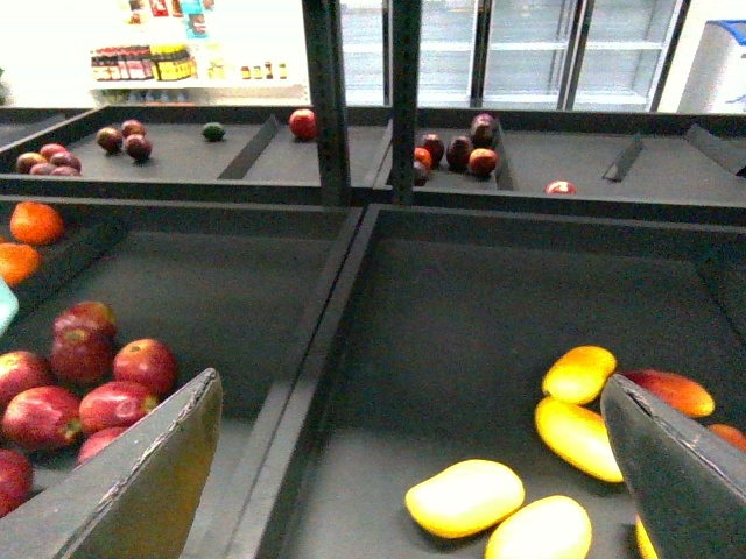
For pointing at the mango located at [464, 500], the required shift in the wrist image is down.
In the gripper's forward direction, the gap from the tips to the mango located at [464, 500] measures 201 mm.
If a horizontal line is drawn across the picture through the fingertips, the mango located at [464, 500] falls below it.
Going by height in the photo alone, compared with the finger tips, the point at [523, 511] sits lower.
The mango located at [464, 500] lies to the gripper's right.
